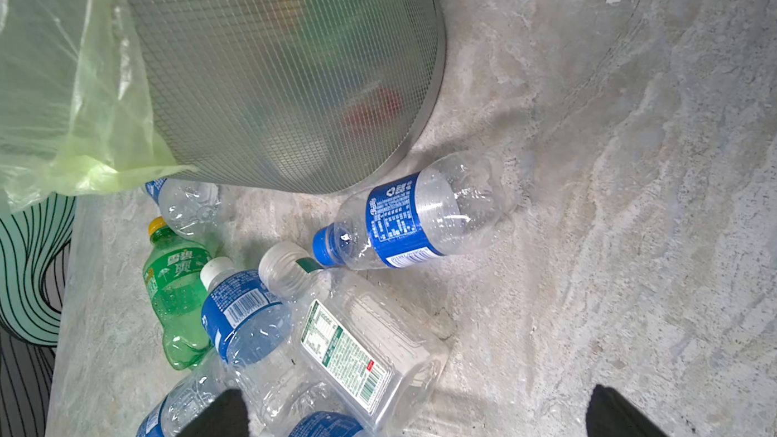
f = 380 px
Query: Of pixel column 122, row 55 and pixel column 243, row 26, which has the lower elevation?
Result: Pixel column 243, row 26
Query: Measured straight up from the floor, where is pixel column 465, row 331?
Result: 0.0 inches
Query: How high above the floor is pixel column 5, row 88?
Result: 8.8 inches
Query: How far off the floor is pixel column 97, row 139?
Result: 7.7 inches
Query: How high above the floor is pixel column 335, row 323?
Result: 2.3 inches
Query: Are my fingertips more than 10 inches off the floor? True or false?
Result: False
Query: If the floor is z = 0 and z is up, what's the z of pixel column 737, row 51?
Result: 0.0 inches
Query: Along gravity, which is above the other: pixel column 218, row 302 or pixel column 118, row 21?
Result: Pixel column 118, row 21
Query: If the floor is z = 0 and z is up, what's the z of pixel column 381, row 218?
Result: 2.2 inches
